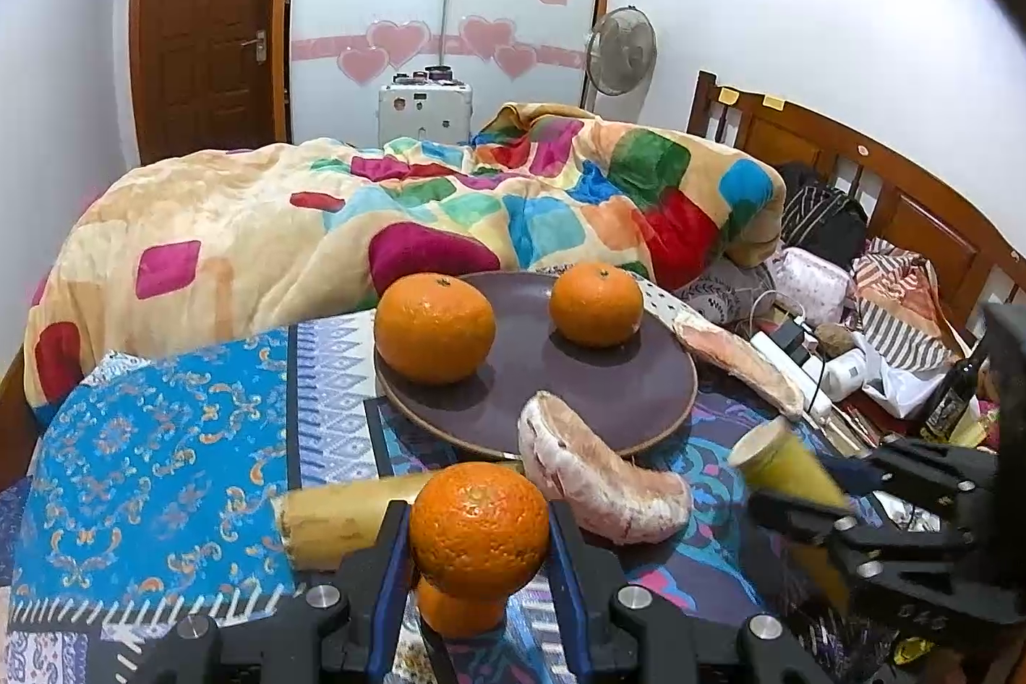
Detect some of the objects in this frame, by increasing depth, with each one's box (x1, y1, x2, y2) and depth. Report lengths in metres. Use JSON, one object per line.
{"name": "yellow cylindrical tube", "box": [274, 472, 434, 571], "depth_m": 0.154}
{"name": "peeled pomelo segment", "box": [518, 391, 693, 544], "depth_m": 0.156}
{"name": "dark round plate", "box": [375, 271, 697, 458], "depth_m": 0.253}
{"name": "peeled pomelo segment", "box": [671, 312, 804, 421], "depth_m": 0.265}
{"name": "colorful patchwork blanket", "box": [25, 105, 785, 420], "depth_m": 0.445}
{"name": "white power strip", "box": [751, 332, 833, 424], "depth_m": 0.526}
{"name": "white pouch", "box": [766, 247, 851, 327], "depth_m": 0.724}
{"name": "black backpack", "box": [777, 163, 868, 271], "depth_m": 0.789}
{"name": "white metal case", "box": [378, 72, 472, 146], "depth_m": 1.395}

